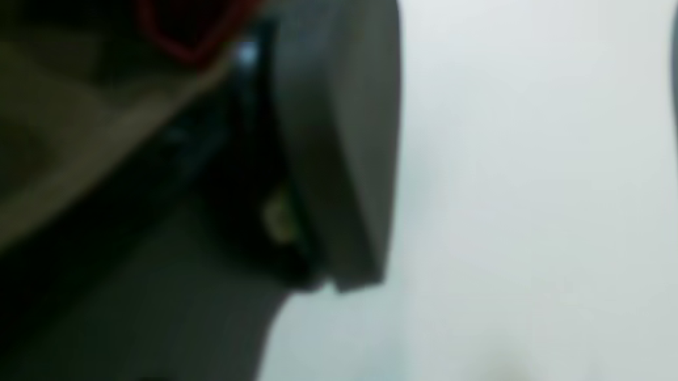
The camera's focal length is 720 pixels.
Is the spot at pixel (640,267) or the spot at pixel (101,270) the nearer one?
The spot at pixel (101,270)
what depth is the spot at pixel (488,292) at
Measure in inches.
Roughly 7.1 inches
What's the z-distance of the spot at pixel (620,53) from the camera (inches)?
Roughly 7.2 inches
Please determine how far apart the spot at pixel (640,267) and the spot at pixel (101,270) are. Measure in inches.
Roughly 5.6 inches
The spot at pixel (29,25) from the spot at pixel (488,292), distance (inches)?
Roughly 5.0 inches
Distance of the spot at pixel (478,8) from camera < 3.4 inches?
Nope
